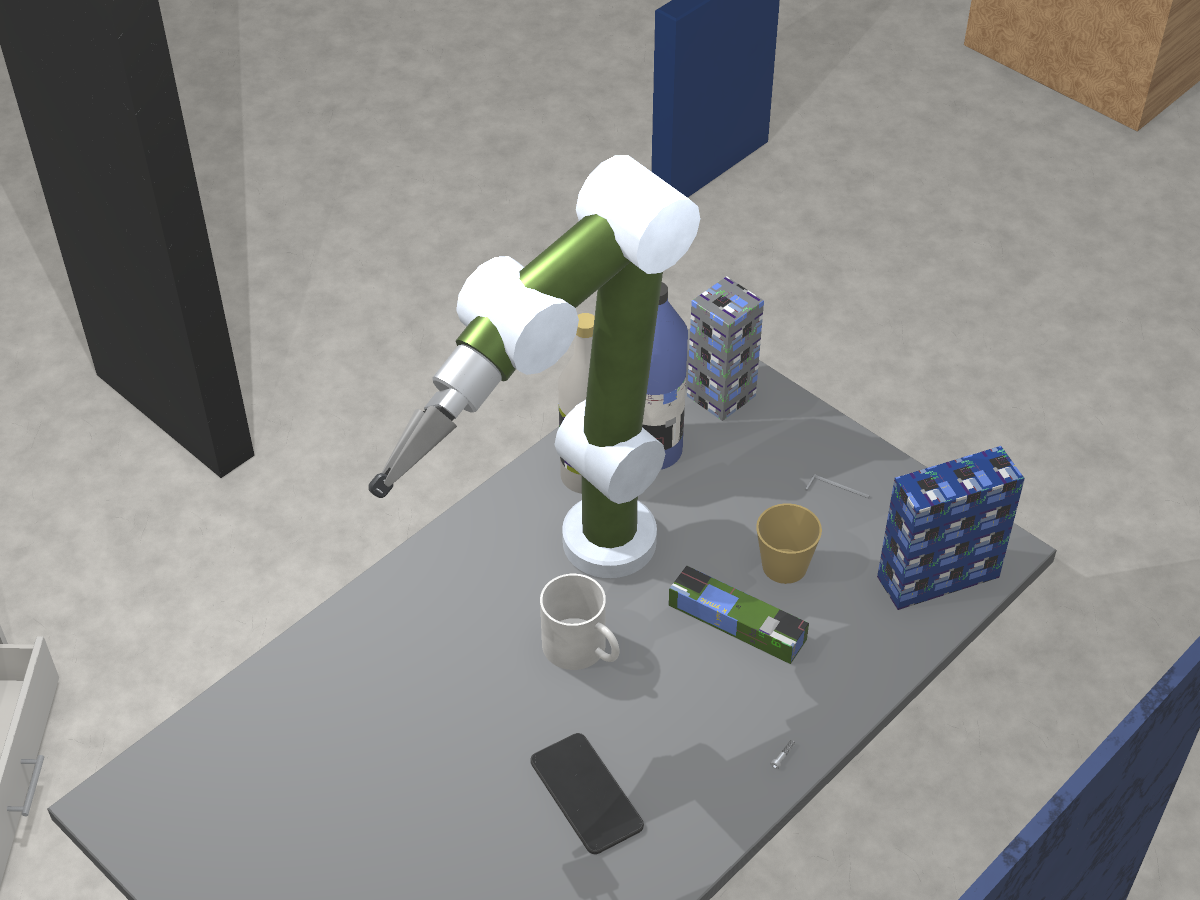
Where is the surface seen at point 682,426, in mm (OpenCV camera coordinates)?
(117, -33, 2576)

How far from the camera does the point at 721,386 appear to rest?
2.619 meters

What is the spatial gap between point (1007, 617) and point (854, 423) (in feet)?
2.549

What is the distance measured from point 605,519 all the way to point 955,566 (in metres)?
0.467

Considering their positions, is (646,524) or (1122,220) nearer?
(646,524)

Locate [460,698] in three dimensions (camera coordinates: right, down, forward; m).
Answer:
(-0.179, 0.319, 2.337)

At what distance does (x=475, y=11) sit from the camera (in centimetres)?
454.3

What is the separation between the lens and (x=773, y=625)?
236.7cm

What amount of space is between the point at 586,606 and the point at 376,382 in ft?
4.550

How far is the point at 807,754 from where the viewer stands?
2279mm

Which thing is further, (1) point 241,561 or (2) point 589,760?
(1) point 241,561

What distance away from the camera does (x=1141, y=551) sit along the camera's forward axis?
3366 millimetres

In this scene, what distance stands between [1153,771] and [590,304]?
1.757 metres

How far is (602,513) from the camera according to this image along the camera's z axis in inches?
94.85

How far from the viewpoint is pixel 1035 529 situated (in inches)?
133.93

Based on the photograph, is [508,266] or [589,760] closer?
[508,266]

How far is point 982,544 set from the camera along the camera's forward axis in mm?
2393
